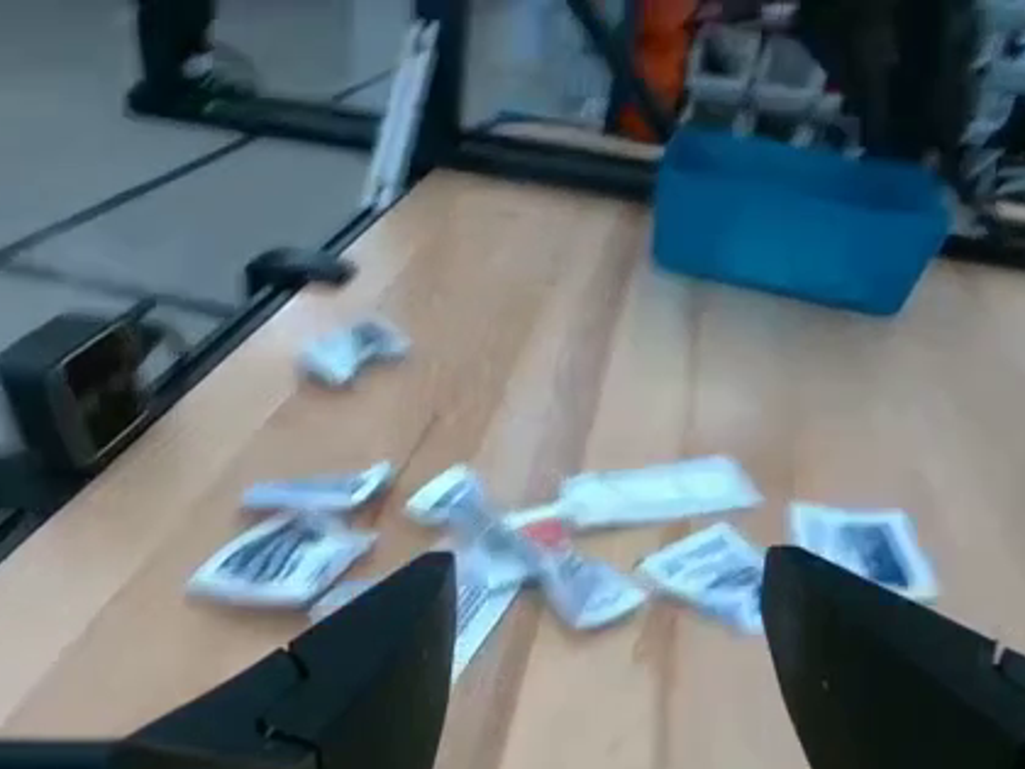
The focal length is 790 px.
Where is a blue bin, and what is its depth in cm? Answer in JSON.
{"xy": [806, 223], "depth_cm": 49.2}
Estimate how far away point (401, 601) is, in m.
0.09
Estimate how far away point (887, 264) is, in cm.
49.3
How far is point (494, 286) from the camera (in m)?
0.49
